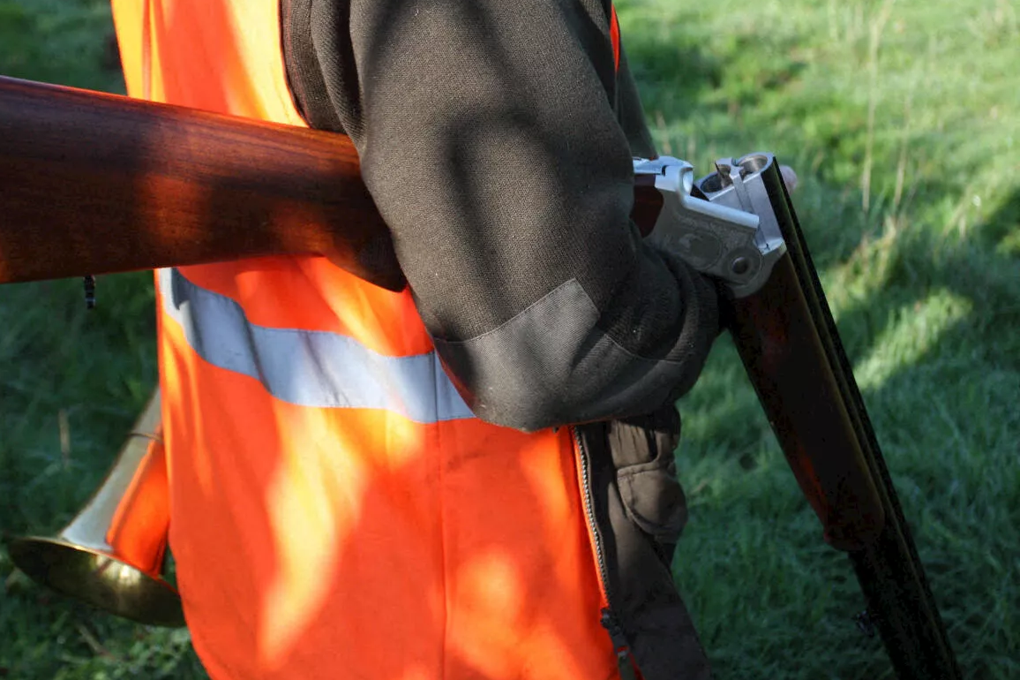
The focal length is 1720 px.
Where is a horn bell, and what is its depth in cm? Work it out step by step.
Location: (116, 535)
Opposite edges: (92, 603), (160, 393)
Span in the image = sqrt((160 - 92)^2 + (603 - 393)^2) = 221 px
Physical span ≈ 17.0 cm
Distance = focal length * physical span / span in the image = 1720 * 17.0 / 221 = 132.3 cm
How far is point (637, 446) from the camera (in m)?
1.000
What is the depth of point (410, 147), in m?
0.847
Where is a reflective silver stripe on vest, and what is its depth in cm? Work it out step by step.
Location: (309, 359)
Opposite edges: (164, 307), (471, 416)
Span in the image = sqrt((471 - 164)^2 + (416 - 307)^2) = 326 px
Physical span ≈ 18.5 cm
Distance = focal length * physical span / span in the image = 1720 * 18.5 / 326 = 97.6 cm
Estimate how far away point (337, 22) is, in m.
0.844
